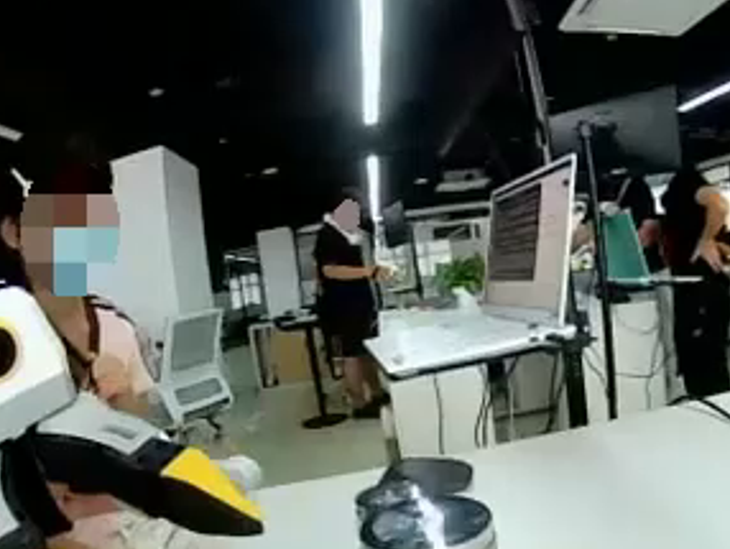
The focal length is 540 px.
The distance from the camera to the spot at (197, 172) comes out to 5.89 m.
Looking through the camera, the spot at (276, 386) is about 5.71 m away.
In this image, the depth of the spot at (537, 402) is roughly 2.80 m.
